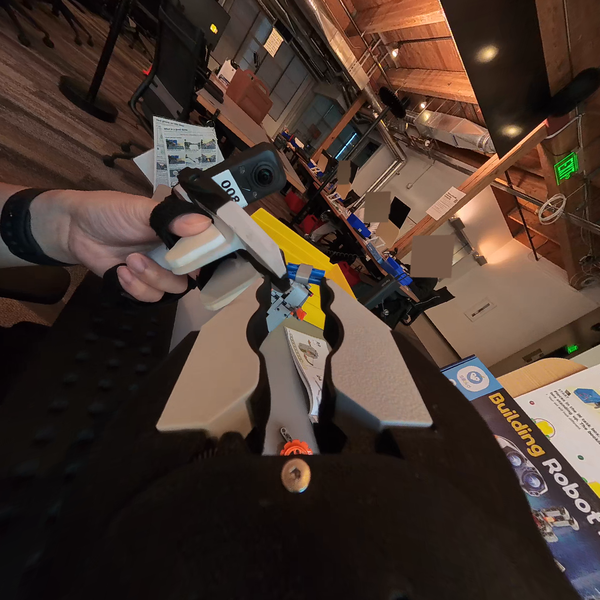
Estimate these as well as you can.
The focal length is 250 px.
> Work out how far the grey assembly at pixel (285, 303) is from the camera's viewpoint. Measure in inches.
16in
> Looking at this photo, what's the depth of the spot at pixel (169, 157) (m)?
1.29m
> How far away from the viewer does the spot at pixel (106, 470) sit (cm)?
5cm
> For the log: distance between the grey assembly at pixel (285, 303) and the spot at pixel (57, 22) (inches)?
185in
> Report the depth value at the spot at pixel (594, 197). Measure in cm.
370cm
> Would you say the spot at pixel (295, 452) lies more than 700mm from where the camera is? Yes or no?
no
